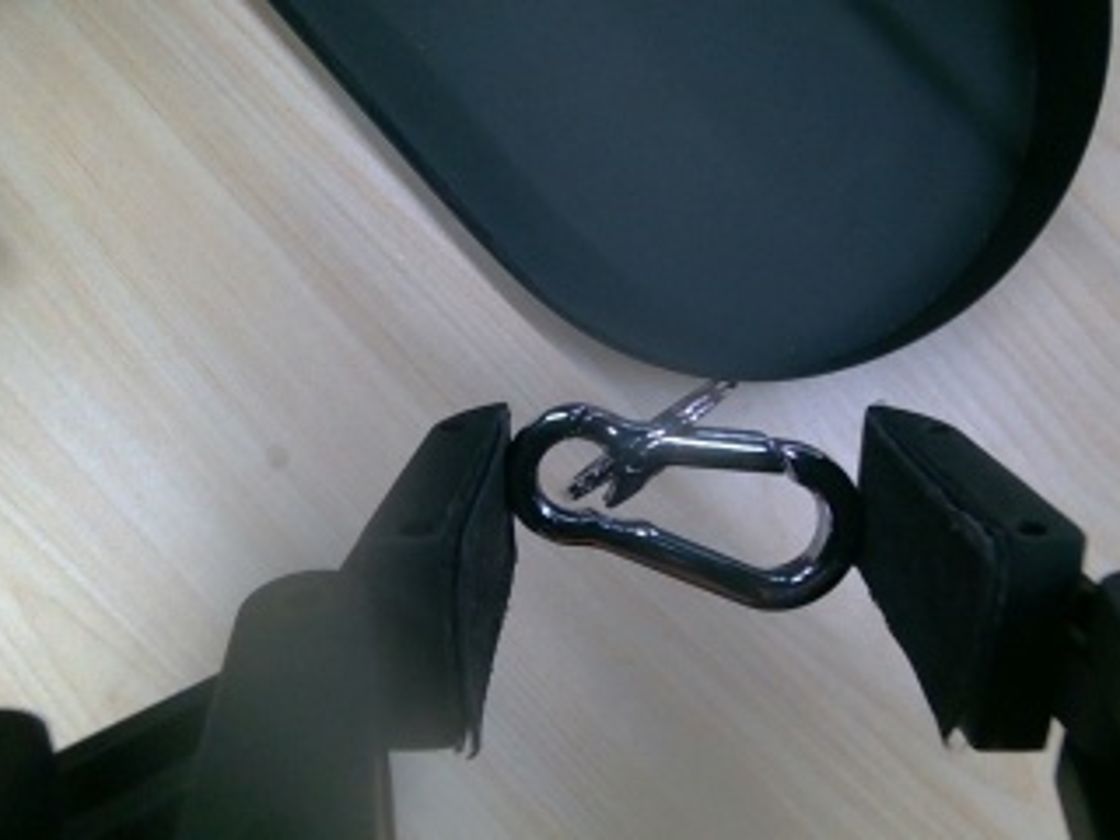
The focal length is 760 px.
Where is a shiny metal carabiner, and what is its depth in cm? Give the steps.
Location: (649, 446)
Edge pixels: (660, 568), (707, 429)
Size in the image = √((707 − 660)² + (568 − 429)²) = 147 px
Physical size ≈ 1.8 cm
Depth = focal length × physical size / size in the image = 760 × 1.8 / 147 = 9.3 cm
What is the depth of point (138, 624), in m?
0.207
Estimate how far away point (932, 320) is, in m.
0.185
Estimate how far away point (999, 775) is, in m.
0.205
